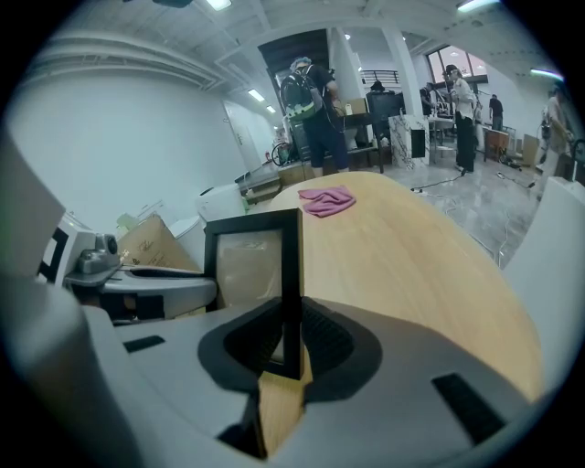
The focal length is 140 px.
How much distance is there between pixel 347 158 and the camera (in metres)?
1.24

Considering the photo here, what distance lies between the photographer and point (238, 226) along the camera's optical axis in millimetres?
131

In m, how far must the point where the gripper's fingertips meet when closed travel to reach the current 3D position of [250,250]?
0.05

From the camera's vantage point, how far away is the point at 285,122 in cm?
263.7

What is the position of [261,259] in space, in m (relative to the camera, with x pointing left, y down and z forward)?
(0.027, 0.025, 0.123)

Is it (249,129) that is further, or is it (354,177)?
(249,129)

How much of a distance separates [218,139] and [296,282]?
3124 millimetres

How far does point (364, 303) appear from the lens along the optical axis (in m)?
0.16

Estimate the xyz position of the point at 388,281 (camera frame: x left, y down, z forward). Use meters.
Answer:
(-0.139, 0.071, 0.169)

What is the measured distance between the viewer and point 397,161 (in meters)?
1.71

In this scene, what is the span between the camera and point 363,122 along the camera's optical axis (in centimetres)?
132.8

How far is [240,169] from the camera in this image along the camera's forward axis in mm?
2900

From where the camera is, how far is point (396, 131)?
1458mm

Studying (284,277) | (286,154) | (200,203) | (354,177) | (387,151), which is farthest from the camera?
(286,154)

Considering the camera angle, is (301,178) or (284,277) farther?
(301,178)

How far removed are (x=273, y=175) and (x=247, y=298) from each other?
2.50 metres

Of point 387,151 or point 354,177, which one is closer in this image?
point 354,177

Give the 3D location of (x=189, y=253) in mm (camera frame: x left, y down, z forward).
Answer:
(783, 166, 913)

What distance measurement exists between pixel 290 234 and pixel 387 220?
262 mm

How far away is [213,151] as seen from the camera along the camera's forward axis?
2056 millimetres

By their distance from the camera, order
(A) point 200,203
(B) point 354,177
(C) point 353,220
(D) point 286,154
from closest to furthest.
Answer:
(C) point 353,220
(B) point 354,177
(A) point 200,203
(D) point 286,154

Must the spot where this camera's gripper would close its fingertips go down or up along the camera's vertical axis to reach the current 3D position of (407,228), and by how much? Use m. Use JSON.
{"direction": "up", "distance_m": 0.059}

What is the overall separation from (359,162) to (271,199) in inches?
63.09

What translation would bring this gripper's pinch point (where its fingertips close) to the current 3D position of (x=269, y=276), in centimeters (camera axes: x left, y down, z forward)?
(1.3, -1.3, 1.2)

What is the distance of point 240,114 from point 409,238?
466.9 centimetres

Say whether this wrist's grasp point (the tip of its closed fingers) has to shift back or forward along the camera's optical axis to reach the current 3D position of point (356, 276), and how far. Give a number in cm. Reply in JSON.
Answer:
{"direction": "forward", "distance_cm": 8.7}

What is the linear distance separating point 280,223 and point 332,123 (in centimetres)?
140.1
